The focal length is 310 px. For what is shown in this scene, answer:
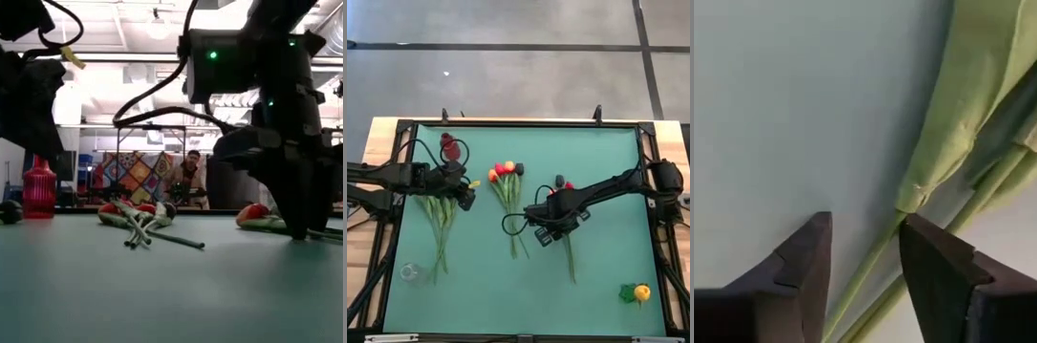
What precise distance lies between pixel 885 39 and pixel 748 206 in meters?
0.06

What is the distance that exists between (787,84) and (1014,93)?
0.198 ft

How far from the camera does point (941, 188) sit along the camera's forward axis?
0.09 m

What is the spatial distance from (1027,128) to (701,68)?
0.277ft

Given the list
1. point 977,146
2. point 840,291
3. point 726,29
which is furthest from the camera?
point 840,291

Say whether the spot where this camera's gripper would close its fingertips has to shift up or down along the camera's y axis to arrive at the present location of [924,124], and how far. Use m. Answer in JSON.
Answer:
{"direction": "up", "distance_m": 0.031}

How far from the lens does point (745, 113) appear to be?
7.9 cm

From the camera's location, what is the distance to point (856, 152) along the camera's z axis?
0.288ft

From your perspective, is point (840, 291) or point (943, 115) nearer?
point (943, 115)

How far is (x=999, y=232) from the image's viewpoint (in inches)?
4.06

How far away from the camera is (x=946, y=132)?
0.259 ft

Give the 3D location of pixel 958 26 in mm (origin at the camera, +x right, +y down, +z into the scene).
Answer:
(21, -33, 72)

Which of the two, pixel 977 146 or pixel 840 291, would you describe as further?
pixel 840 291

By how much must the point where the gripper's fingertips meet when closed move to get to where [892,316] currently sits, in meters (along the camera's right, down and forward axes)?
(0.009, 0.038, 0.012)

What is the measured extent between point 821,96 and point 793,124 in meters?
0.01

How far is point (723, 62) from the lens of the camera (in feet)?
0.24

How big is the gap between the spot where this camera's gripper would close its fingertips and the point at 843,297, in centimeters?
2.8

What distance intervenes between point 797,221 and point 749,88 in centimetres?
4.3

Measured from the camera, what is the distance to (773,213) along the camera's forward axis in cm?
9.5

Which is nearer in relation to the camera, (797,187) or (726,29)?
(726,29)

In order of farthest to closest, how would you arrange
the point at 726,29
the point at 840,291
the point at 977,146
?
1. the point at 840,291
2. the point at 977,146
3. the point at 726,29

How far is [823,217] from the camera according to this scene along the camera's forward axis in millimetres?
95

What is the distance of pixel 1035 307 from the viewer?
46 mm

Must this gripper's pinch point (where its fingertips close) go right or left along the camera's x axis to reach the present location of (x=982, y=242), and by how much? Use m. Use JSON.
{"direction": "right", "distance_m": 0.036}

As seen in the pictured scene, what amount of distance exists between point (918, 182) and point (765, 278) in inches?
1.91

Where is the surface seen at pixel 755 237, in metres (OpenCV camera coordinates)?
(-0.036, 0.022, 0.098)

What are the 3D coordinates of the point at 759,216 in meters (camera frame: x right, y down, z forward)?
(-0.033, 0.014, 0.094)
